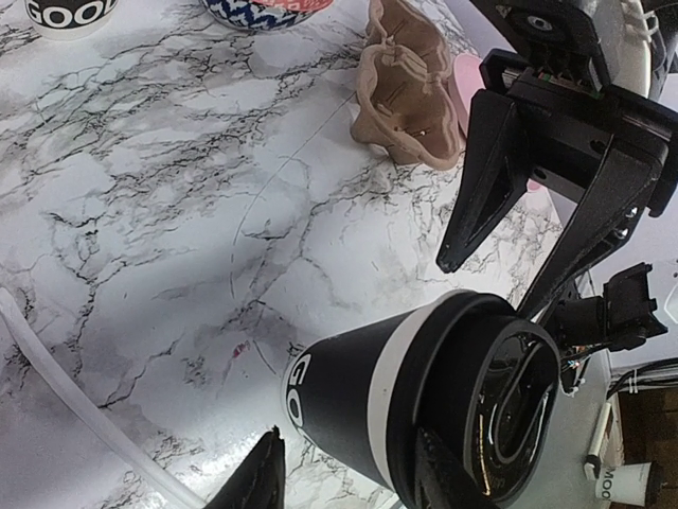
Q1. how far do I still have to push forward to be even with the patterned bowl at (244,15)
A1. 174 mm

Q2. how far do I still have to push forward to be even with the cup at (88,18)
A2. 130 mm

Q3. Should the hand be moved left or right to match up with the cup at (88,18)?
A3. left

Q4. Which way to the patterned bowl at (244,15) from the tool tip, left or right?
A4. left

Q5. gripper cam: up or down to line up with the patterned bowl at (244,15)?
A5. up

